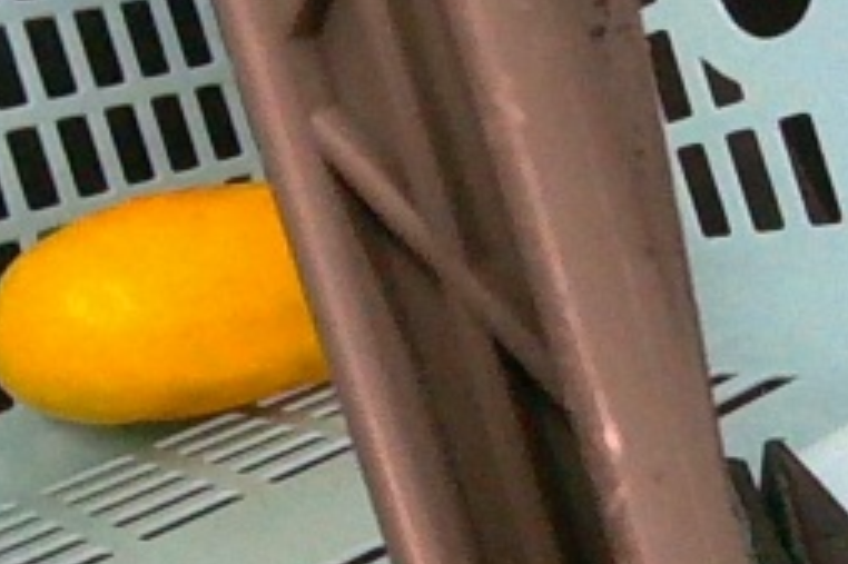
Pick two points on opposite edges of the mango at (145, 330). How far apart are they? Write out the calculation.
Real span ≈ 5.1 cm
Opposite edges: (110, 207), (172, 422)
Span in pixels = √((172 - 110)² + (422 - 207)²) = 224 px
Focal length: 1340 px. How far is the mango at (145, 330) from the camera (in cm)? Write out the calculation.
Depth = focal length · real span / span in pixels = 1340 · 5.1 / 224 = 30.5 cm
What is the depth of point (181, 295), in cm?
29.4
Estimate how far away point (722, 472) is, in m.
0.069
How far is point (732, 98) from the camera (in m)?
0.308
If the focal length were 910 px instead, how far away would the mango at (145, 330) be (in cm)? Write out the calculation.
Depth = focal length · real span / span in pixels = 910 · 5.1 / 224 = 20.7 cm
